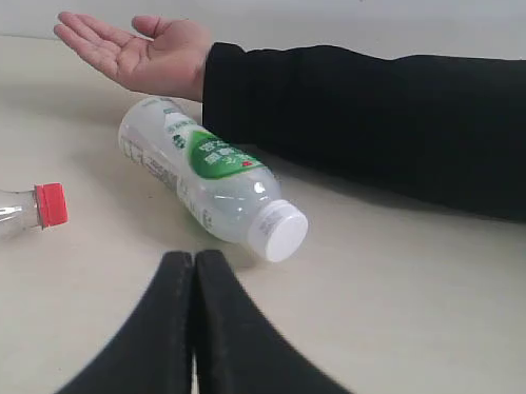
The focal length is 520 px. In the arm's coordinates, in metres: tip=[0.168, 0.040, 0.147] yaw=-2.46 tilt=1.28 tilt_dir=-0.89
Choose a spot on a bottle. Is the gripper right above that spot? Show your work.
Bottle: pixel (227, 189)
Spot straight below the gripper: below the image
Error right in the image ≈ 0.031 m
Error up in the image ≈ 0.194 m
Image right, in the arm's axes = (cos(yaw), sin(yaw)) = (cos(-2.46), sin(-2.46)) = (-0.777, -0.630)
Image up, in the arm's axes = (-sin(yaw), cos(yaw)) = (0.630, -0.777)
Move = error right × image right + error up × image up = 0.031 × (-0.777, -0.630) + 0.194 × (0.630, -0.777) = (0.098, -0.170) m
New position = tip + move = (0.168, 0.040) + (0.098, -0.170) = (0.266, -0.130) m
Length of the move = √(0.098² + (-0.170)²) = 0.196 m
Lined up (within 0.02 m)? 0.196 ≥ 0.02, so no
